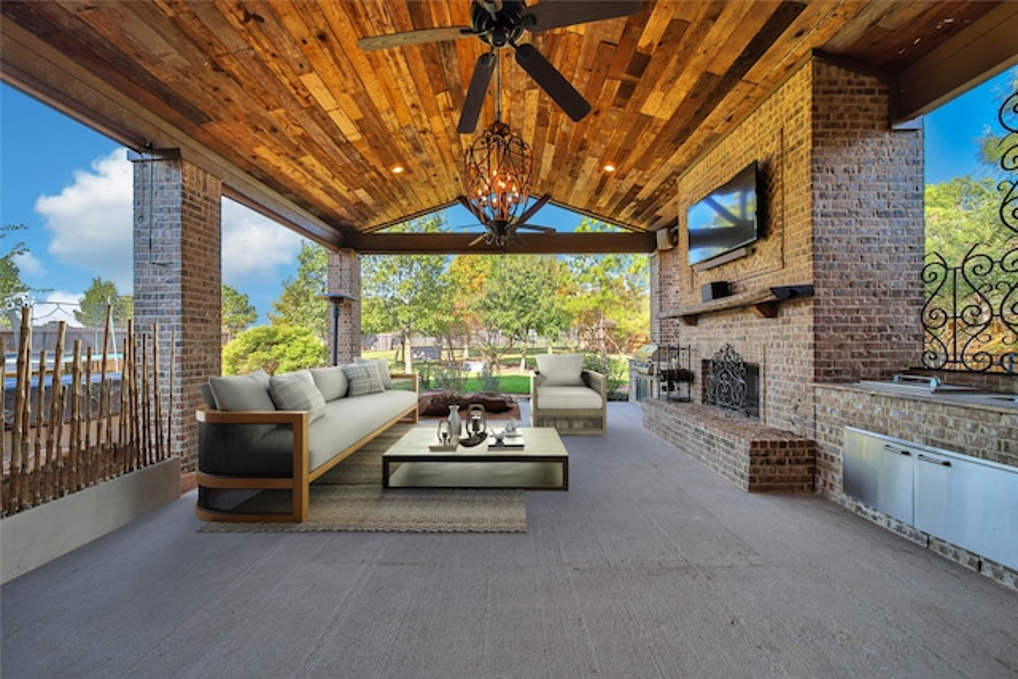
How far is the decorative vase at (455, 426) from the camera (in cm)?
370.9
